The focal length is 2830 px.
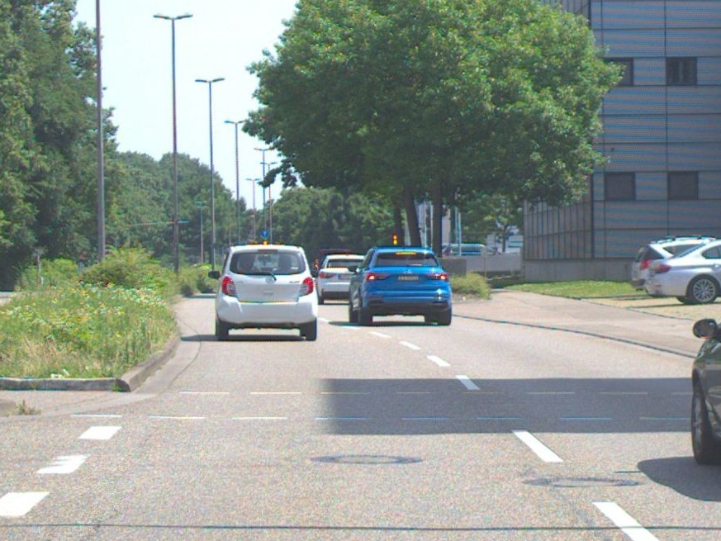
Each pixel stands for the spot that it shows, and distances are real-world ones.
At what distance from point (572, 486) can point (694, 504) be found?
159 cm

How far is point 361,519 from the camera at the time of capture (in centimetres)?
1570

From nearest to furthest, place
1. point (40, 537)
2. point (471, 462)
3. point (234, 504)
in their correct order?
point (40, 537), point (234, 504), point (471, 462)

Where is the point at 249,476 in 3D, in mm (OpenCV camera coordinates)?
(-732, 1345, 18645)

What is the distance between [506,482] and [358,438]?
411 centimetres

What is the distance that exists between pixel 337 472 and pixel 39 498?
2.78 m

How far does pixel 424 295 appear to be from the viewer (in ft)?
181

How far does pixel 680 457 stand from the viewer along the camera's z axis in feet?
66.3

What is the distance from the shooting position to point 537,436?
73.5 ft

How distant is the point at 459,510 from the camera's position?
639 inches

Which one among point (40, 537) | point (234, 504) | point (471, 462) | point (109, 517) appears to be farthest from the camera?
point (471, 462)

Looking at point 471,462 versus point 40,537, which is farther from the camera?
point 471,462

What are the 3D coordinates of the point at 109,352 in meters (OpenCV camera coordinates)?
(-2.76, 0.89, 31.11)

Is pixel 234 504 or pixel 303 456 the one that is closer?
pixel 234 504

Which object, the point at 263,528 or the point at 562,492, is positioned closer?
the point at 263,528

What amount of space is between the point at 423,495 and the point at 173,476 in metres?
2.03

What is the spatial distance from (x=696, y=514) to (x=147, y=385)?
44.0ft

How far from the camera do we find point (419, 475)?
737 inches

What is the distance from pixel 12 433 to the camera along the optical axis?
22.6 meters

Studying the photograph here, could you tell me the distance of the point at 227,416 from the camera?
25.0 m

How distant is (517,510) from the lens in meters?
16.3

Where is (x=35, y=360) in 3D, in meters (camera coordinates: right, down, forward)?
(-3.48, 0.96, 30.28)

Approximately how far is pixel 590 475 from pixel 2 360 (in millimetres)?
14911
